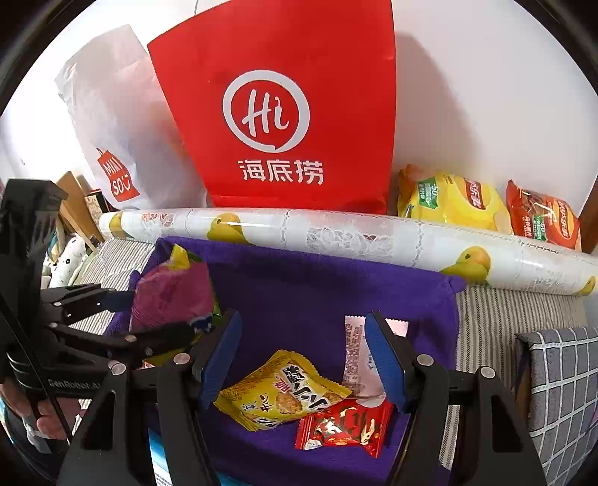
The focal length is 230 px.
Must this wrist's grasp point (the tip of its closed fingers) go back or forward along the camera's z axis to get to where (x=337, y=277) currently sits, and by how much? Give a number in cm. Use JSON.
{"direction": "forward", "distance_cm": 8.5}

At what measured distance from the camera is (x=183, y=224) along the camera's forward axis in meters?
0.244

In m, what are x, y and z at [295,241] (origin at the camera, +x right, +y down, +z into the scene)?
(-0.008, -0.012, 0.213)

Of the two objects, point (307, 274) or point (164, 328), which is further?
point (307, 274)

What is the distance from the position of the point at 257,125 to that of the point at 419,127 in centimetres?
21.2

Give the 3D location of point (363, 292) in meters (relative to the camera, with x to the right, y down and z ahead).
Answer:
(0.056, 0.035, 0.206)

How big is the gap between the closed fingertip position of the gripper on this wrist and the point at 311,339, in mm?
80

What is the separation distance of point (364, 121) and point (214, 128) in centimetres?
14.4

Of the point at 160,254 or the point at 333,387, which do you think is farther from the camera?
the point at 160,254

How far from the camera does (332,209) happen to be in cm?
24.1

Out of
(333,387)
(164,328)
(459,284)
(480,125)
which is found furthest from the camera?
(480,125)

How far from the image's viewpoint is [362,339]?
0.173 meters

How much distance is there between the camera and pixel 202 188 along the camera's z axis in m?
0.300

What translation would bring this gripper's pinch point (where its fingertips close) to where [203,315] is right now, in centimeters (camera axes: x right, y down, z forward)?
(-7.4, 0.8, 2.4)

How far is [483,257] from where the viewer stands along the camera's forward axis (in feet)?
0.539

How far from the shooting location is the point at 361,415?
0.130 metres

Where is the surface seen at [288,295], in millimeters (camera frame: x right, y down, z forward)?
(-15, 41, 228)

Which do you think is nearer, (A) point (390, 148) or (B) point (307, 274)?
(A) point (390, 148)

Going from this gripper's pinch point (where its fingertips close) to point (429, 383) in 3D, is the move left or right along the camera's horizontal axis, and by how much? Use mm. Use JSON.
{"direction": "right", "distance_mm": 40}

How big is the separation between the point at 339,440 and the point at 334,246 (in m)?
0.162

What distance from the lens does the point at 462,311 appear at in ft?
0.643

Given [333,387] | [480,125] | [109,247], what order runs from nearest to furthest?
[333,387], [480,125], [109,247]

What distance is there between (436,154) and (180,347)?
363mm

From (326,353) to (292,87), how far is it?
0.737ft

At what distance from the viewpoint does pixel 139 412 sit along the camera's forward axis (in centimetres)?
4.8

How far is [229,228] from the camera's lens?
0.225 metres

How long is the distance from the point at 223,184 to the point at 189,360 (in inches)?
9.21
